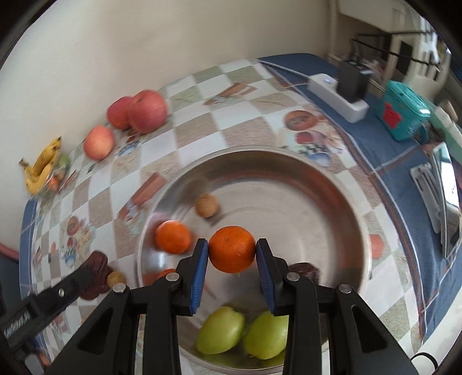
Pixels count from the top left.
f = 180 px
the depth move for the small tan round fruit seen at [207, 204] to reach the orange seen at [231, 246], relative to the camera, is closer
Centring the white power strip seen at [323, 85] horizontally in the photo means moving it to the left.
from the camera's view, the small tan round fruit seen at [207, 204] is, relative to the white power strip seen at [323, 85], on the left.
the depth move for the orange seen at [231, 246] to reach the white power strip seen at [323, 85], relative to the camera, is farther
the depth move for the orange seen at [231, 246] to reach the metal dish seen at [271, 191], relative to the camera, is farther
In this picture, the orange seen at [231, 246] is positioned, with respect to the white power strip seen at [323, 85], to the left.
